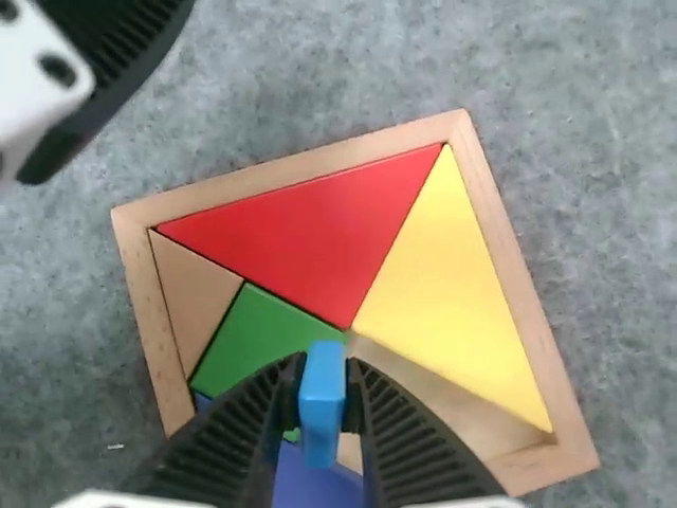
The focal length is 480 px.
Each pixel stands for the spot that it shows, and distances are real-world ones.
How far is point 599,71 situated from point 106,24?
0.179 m

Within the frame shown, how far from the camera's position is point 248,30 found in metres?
0.188

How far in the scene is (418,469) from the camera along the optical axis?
8.3 cm

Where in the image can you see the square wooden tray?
(131,276)

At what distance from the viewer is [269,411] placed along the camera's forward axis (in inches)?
3.79

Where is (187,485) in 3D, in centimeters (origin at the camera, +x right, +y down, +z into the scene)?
(-2.6, 3.7, 7.7)

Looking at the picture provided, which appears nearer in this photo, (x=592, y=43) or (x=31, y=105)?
(x=31, y=105)

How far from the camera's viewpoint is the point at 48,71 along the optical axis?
0.279 feet

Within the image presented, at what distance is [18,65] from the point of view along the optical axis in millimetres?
81

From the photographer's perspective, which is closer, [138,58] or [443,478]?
[443,478]

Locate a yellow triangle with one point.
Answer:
(444,286)

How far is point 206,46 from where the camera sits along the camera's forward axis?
18.7cm

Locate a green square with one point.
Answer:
[258, 340]

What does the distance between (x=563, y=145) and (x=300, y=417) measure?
15.0 centimetres

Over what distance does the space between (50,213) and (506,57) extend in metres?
0.187

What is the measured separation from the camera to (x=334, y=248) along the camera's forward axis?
18.2 centimetres

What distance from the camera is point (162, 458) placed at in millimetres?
81

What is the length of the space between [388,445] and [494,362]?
105 millimetres

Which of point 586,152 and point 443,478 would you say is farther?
point 586,152

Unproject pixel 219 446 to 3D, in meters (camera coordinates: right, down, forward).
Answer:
(-0.023, 0.034, 0.085)

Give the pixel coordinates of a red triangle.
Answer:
[307, 235]
